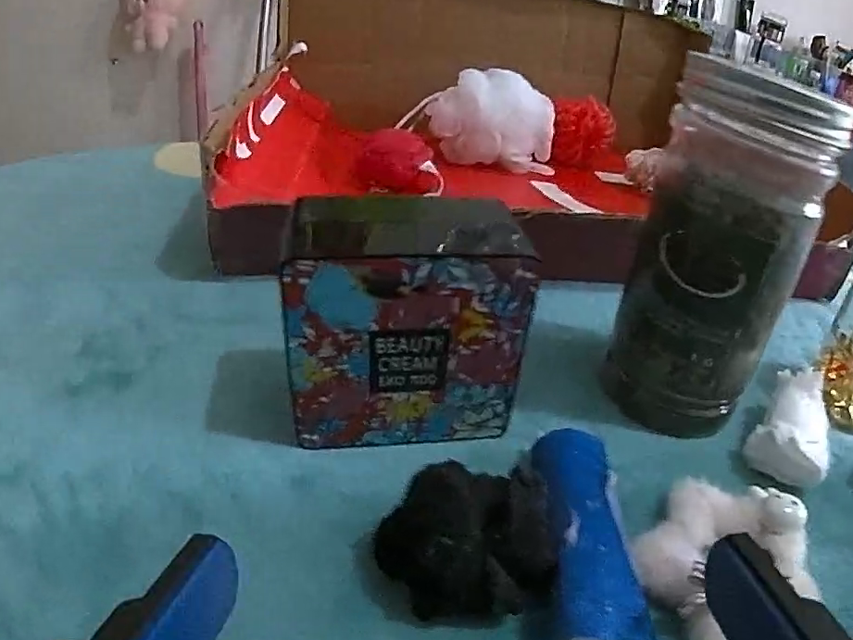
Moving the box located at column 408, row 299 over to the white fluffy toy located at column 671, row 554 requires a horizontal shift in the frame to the right.
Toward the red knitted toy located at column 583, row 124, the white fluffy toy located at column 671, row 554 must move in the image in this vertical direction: up.
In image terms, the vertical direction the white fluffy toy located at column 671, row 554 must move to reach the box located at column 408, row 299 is up.
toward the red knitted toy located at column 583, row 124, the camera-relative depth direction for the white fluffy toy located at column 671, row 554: farther
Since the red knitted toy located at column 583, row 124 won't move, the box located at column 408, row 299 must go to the right in the image to meet it.
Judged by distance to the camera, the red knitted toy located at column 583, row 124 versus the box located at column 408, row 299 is farther.
